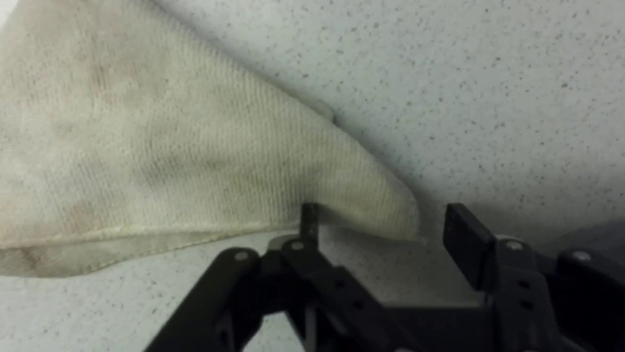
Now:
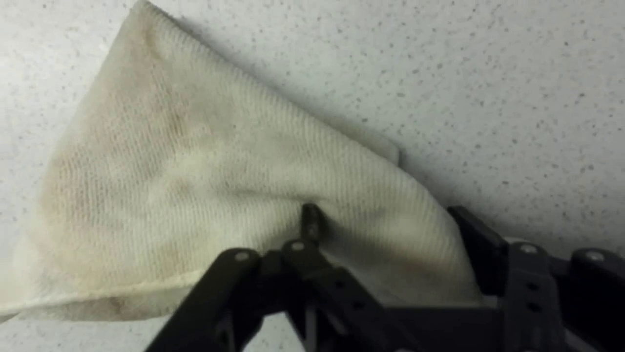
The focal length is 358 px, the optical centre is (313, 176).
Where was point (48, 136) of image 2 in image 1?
out of view
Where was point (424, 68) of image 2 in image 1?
[362, 26]
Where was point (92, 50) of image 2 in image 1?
out of view
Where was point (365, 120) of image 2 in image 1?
[305, 76]
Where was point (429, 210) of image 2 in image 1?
[363, 161]
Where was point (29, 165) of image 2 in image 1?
out of view
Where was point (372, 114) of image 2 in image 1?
[313, 70]
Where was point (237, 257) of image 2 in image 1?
on the gripper
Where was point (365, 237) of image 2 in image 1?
[304, 188]
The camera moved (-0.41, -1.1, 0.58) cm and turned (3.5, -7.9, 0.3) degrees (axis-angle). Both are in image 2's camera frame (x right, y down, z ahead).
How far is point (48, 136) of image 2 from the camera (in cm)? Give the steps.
In image 1: out of view, so can't triangulate
Estimated depth ≈ 19.1 cm
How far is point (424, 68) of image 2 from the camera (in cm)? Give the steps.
In image 1: (362, 26)
Lens distortion: small
Without the rotation = (362, 26) rotated by (-3.5, 7.9, -0.3) degrees = (411, 47)
Disparity in y = 47 − 68 = -21 px
Pixels from centre = 47 − 176 = -129 px
Depth = (focal length × move down − pixels from centre × move ahead) ÷ disparity = (358 × (-1.1) − (-129) × 0.58) ÷ (-21) = (-393.8 − (-74.82)) ÷ (-21) = -318.98 ÷ (-21) = 15.2 cm
